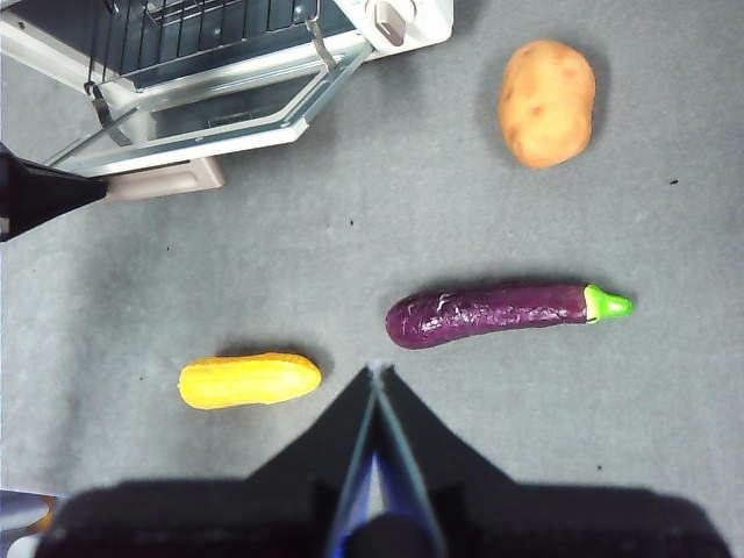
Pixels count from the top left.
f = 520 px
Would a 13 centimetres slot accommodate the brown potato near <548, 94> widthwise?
yes
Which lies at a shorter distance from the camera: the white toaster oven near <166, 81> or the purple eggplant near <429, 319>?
the purple eggplant
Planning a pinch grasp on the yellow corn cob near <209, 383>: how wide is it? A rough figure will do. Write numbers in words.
four centimetres
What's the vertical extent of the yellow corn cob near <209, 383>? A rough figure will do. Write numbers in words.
four centimetres
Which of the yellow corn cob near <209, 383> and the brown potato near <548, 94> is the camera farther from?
the yellow corn cob
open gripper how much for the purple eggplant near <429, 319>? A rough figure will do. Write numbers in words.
three centimetres
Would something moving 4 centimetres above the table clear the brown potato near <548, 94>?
no
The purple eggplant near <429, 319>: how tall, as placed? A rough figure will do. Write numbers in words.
four centimetres
